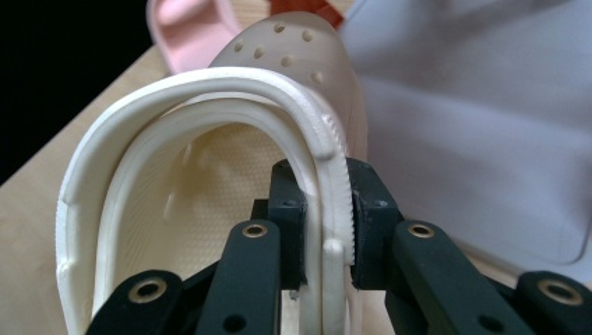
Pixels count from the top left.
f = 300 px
Of the lid located at (489, 140) and the spot at pixel (372, 76), which lies nearer to the camera?
=> The lid located at (489, 140)
The spot at pixel (28, 285) or the spot at pixel (277, 243): which one is nearer the camera?
=> The spot at pixel (277, 243)
Is the spot at pixel (591, 105) nearer to the camera than the spot at pixel (501, 39), or the other way round?
=> The spot at pixel (591, 105)
How far from the camera would you say the spot at pixel (314, 122) is? Round it.
=> 8 centimetres
Looking at this photo, what's the depth of the spot at pixel (238, 109)? Round it.
=> 9 centimetres
How much distance lies between the lid located at (489, 140) and the spot at pixel (277, 243), point to point? Round it.
=> 20 centimetres
